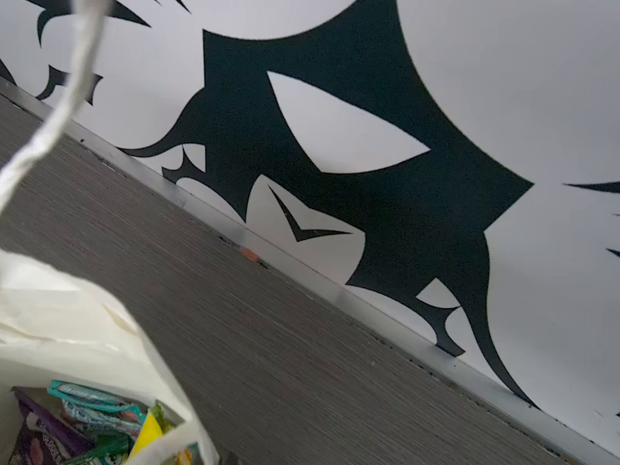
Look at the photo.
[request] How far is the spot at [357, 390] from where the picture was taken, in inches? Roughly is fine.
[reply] 13 inches
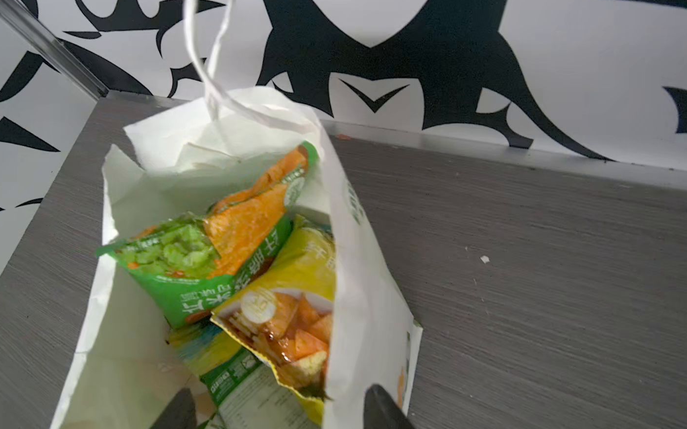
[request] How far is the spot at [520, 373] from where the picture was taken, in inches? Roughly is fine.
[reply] 13 inches
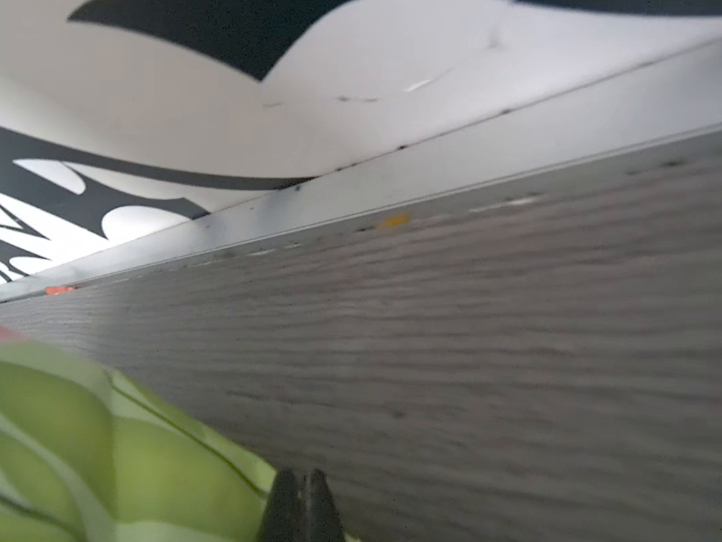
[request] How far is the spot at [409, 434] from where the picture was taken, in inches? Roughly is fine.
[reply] 4 inches
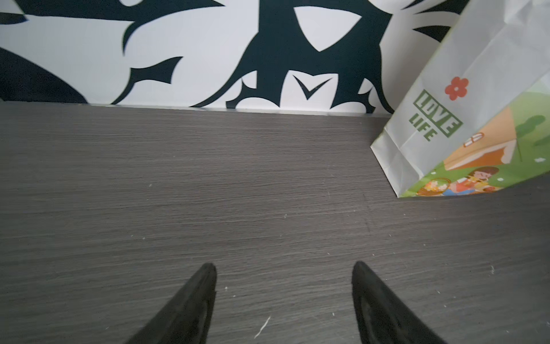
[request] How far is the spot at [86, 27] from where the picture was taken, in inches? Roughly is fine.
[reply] 12 inches
